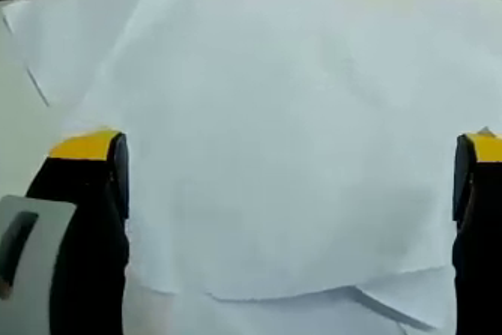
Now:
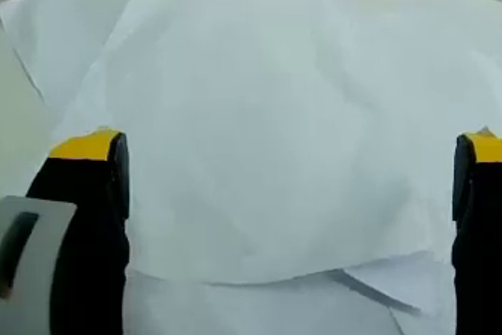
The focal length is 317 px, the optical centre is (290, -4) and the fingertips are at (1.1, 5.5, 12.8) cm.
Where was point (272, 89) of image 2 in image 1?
[281, 94]
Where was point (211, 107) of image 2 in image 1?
[219, 111]
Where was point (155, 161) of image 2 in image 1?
[159, 164]
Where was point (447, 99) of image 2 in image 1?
[458, 104]
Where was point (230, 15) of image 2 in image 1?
[240, 17]
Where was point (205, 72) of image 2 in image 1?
[213, 75]
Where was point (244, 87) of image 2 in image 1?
[252, 91]
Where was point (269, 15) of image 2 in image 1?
[280, 17]
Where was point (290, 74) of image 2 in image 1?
[300, 78]
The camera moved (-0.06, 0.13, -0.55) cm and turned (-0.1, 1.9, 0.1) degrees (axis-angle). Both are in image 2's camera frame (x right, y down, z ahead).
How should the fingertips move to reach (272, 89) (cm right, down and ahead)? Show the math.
Same point in image 1: (281, 94)
Lens distortion: small
With the camera's turn undone = (281, 94) rotated by (0.1, -1.9, -0.1) degrees = (271, 94)
Disparity in y = 94 − 89 = 5 px, too small to triangulate
Depth ≈ 20.5 cm
Right of the camera ≈ -1.2 cm
Down from the camera ≈ 6.2 cm
From the fingertips = (right, down, depth) − fingertips = (-1.2, 6.2, 20.5) − (1.1, 5.5, 12.8) = (-2.3, 0.7, 7.7) cm
Between the fingers? no
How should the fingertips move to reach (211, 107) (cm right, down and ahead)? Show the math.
Same point in image 1: (219, 111)
Lens distortion: small
With the camera's turn undone = (219, 111) rotated by (0.1, -1.9, -0.1) degrees = (208, 111)
Disparity in y = 111 − 107 = 4 px, too small to triangulate
Depth ≈ 18.7 cm
Right of the camera ≈ -5.0 cm
Down from the camera ≈ 7.0 cm
From the fingertips = (right, down, depth) − fingertips = (-5.0, 7.0, 18.7) − (1.1, 5.5, 12.8) = (-6.1, 1.5, 5.9) cm
Between the fingers? no
